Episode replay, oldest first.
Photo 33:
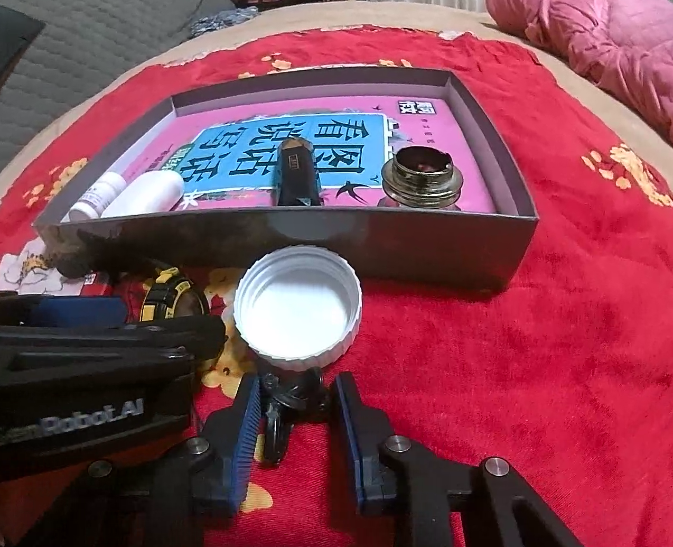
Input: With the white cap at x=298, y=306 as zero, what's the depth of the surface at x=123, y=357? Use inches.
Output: Around -2.8 inches
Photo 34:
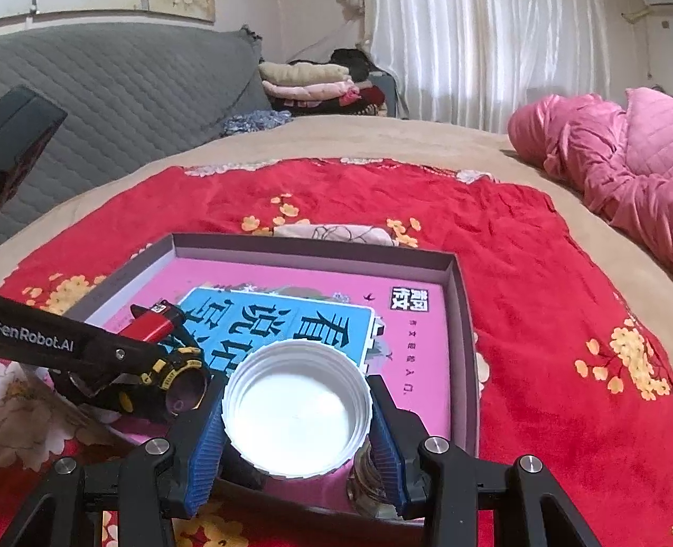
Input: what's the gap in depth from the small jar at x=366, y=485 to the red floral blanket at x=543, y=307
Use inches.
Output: Around 6.0 inches
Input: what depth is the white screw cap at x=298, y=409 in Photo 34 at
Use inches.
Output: Around 4.2 inches
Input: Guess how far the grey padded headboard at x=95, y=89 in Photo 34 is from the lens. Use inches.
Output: Around 25.2 inches
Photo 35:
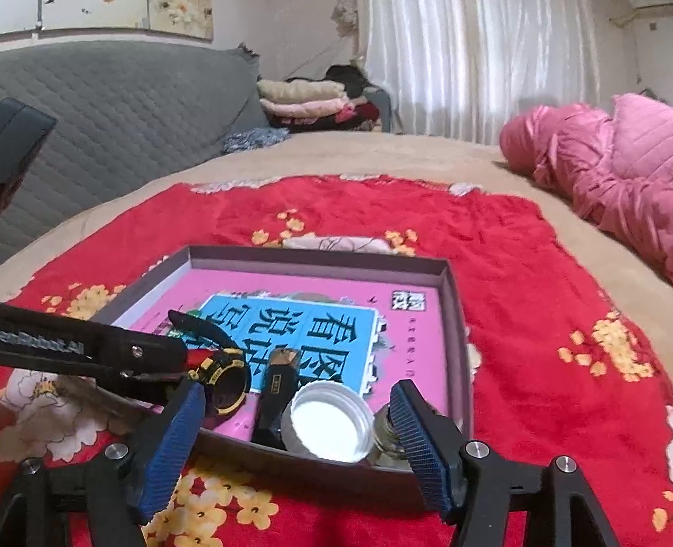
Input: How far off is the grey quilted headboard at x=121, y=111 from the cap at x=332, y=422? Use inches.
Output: Around 43.0 inches
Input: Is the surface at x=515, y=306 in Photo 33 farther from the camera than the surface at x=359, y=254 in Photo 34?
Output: No
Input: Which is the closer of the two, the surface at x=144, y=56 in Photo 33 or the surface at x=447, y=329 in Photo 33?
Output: The surface at x=447, y=329 in Photo 33
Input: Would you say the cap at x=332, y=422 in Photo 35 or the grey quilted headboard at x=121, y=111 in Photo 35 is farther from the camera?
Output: The grey quilted headboard
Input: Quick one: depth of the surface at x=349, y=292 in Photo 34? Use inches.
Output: Around 10.9 inches
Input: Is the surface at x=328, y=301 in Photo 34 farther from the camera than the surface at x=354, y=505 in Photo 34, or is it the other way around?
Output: The surface at x=328, y=301 in Photo 34
